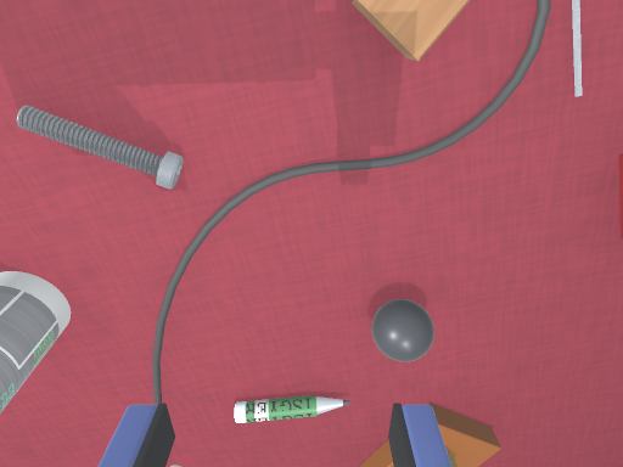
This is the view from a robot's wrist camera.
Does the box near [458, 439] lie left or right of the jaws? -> right
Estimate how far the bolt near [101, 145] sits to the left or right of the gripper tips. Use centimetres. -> 9.5 cm to the left
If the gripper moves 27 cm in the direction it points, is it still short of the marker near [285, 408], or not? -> no
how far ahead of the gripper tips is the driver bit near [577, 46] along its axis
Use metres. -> 0.129 m
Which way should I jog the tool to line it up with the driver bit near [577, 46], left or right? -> right
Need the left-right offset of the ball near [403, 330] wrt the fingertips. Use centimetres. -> 6.5 cm to the right
